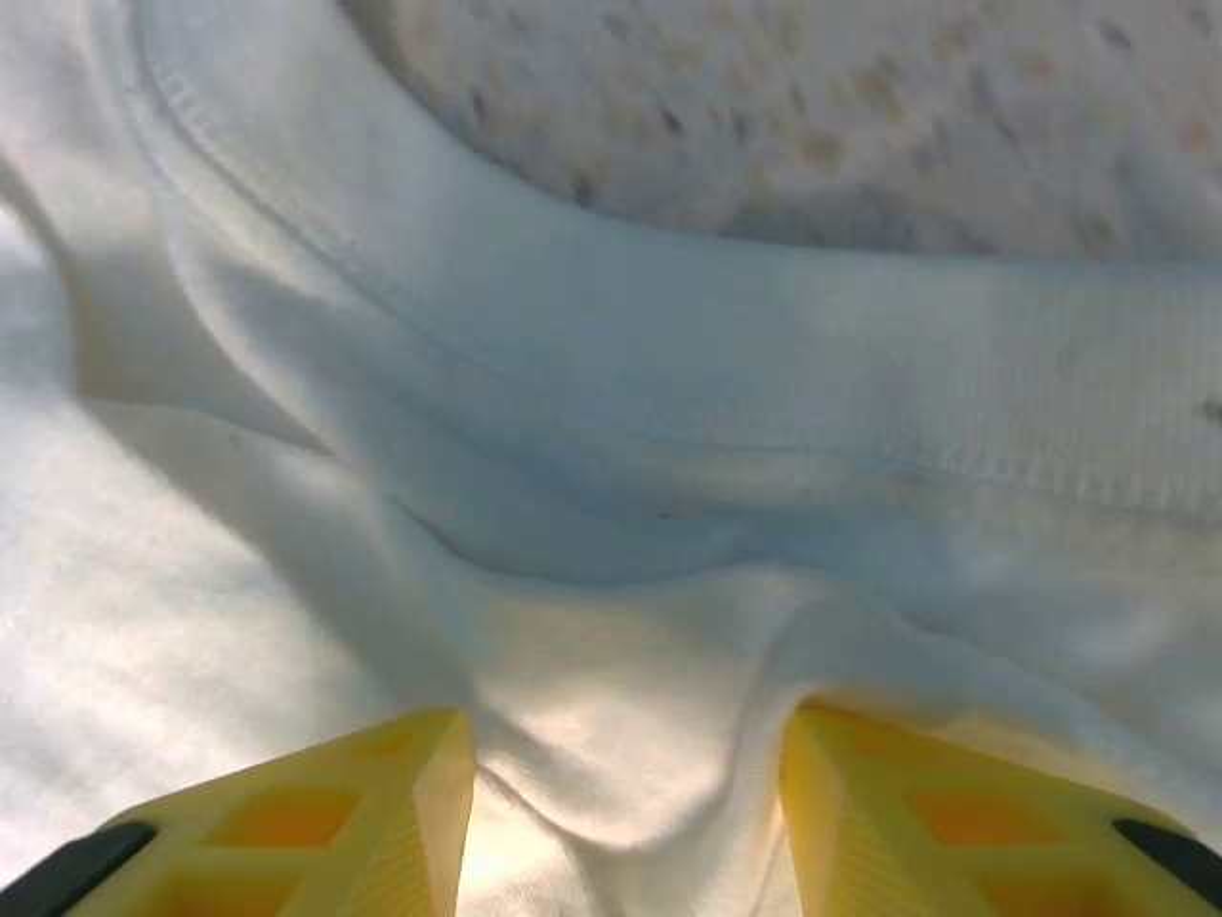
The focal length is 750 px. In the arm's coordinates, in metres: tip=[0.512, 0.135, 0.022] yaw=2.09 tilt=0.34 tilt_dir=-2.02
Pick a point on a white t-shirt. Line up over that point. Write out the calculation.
White t-shirt: pixel (631, 707)
Going straight down, the gripper lands at: (625, 743)
Gap right in the picture ~ 0.001 m
Gap up in the picture ~ 0.005 m
Picture right, in the arm's axes = (cos(yaw), sin(yaw)) = (cos(2.09), sin(2.09)) = (-0.496, 0.868)
Picture up, in the arm's axes = (-sin(yaw), cos(yaw)) = (-0.868, -0.496)
Move = gap right * picture right + gap up * picture up = 0.001 * (-0.496, 0.868) + 0.005 * (-0.868, -0.496) = (-0.005, -0.002) m
New position = tip + move = (0.512, 0.135) + (-0.005, -0.002) = (0.507, 0.133) m
Distance to move = sqrt((-0.005)**2 + (-0.002)**2) = 0.005 m
Already lined up (within 0.02 m)? 0.005 < 0.02, so yes
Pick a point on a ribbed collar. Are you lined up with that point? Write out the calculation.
Ribbed collar: pixel (802, 383)
Going straight down, the gripper lands at: (625, 743)
Gap right in the picture ~ 0.021 m
Gap up in the picture ~ 0.045 m
Picture right, in the arm's axes = (cos(yaw), sin(yaw)) = (cos(2.09), sin(2.09)) = (-0.496, 0.868)
Picture up, in the arm's axes = (-sin(yaw), cos(yaw)) = (-0.868, -0.496)
Move = gap right * picture right + gap up * picture up = 0.021 * (-0.496, 0.868) + 0.045 * (-0.868, -0.496) = (-0.049, -0.004) m
New position = tip + move = (0.512, 0.135) + (-0.049, -0.004) = (0.463, 0.131) m
Distance to move = sqrt((-0.049)**2 + (-0.004)**2) = 0.049 m
Lined up (within 0.02 m)? 0.049 >= 0.02, so no
